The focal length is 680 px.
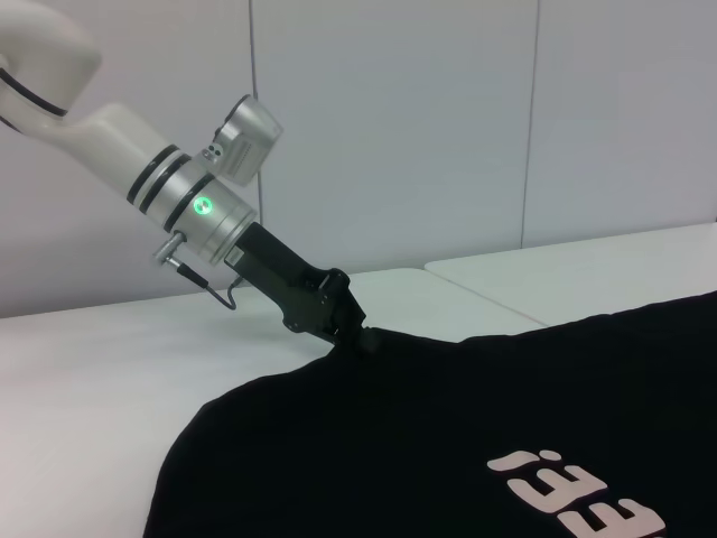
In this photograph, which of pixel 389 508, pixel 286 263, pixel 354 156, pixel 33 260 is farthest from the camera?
pixel 354 156

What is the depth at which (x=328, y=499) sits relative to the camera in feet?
1.296

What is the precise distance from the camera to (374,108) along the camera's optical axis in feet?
2.811

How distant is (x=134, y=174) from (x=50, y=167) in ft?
0.820

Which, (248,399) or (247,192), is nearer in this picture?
(248,399)

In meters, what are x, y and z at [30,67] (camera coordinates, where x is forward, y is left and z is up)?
(0.504, 0.246, 0.149)

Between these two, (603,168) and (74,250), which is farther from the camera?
(603,168)

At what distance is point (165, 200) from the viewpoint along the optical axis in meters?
0.541

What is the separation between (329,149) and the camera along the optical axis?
2.780 feet

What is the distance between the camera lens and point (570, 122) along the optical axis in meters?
0.982

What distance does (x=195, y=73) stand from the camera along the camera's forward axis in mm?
762

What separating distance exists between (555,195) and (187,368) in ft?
2.070

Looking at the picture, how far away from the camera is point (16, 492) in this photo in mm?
420

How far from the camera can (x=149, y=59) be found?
741mm

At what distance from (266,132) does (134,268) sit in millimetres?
291

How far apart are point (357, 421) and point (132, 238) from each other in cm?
42.4

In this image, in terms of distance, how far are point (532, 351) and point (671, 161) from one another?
0.619 m

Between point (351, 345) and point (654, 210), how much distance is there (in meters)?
0.715

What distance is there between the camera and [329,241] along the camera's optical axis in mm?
880

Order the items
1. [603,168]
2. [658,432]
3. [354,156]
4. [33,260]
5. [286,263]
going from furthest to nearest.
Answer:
[603,168], [354,156], [33,260], [286,263], [658,432]

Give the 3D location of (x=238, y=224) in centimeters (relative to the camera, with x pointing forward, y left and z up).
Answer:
(55.6, 10.4, 3.8)

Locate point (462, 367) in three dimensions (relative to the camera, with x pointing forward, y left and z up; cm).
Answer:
(57.2, -8.2, -8.1)

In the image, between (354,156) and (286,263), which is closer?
(286,263)
